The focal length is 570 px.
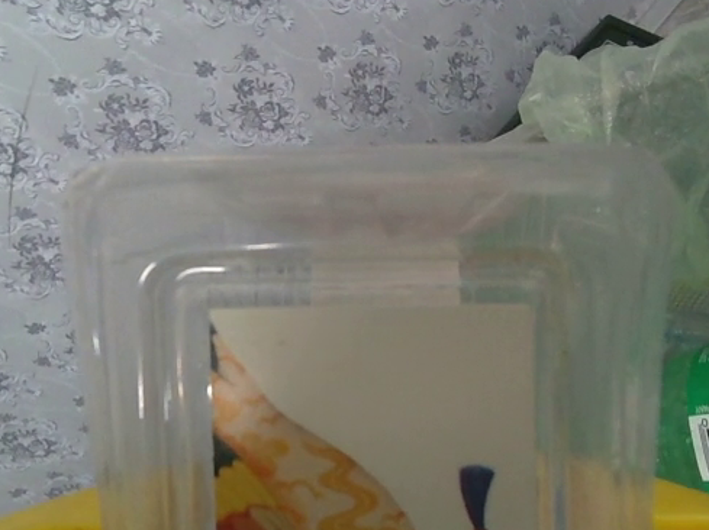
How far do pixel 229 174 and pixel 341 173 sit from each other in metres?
0.012

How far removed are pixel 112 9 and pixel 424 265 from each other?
0.353 metres

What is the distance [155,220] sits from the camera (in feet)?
0.203

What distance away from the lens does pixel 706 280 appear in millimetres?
193

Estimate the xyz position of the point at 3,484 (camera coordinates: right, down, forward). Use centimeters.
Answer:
(-30.8, 19.3, 49.7)

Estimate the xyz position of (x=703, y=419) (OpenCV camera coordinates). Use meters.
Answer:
(0.094, 0.042, 0.149)

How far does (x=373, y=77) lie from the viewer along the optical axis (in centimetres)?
43.6

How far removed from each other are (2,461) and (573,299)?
55.6 centimetres

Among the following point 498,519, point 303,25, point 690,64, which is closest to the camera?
point 498,519

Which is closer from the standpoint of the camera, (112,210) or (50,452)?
(112,210)

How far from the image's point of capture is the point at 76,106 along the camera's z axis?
36.2 cm

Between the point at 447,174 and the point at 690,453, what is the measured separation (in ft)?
0.438

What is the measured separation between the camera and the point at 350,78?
428 mm

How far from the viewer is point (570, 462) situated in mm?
61

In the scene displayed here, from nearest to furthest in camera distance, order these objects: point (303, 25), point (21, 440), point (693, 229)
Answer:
point (693, 229) → point (303, 25) → point (21, 440)

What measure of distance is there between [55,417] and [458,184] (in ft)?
1.689

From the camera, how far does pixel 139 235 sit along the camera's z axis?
0.202ft

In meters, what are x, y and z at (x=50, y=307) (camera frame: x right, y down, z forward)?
(-0.227, 0.032, 0.427)

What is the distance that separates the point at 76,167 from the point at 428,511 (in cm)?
38.5

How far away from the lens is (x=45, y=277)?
0.414 meters

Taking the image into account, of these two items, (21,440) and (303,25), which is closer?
(303,25)

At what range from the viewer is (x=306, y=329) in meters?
0.061
